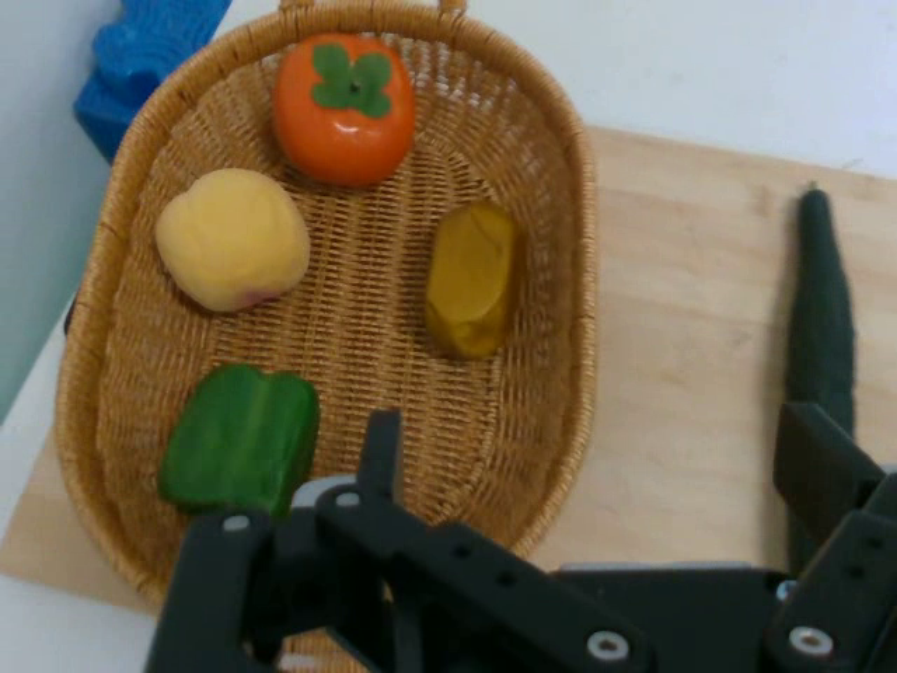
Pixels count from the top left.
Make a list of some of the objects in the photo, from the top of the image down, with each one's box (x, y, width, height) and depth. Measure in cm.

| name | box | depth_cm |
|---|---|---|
| wicker basket | [55, 0, 542, 603] | 46.9 |
| blue plastic object | [74, 0, 157, 161] | 69.5 |
| orange persimmon | [273, 34, 142, 152] | 48.0 |
| wooden board | [0, 129, 897, 480] | 51.5 |
| yellow peach | [156, 168, 154, 143] | 44.8 |
| dark green cucumber | [785, 186, 70, 387] | 46.8 |
| brown-yellow block | [425, 202, 99, 157] | 44.8 |
| green bell pepper | [158, 365, 162, 151] | 41.3 |

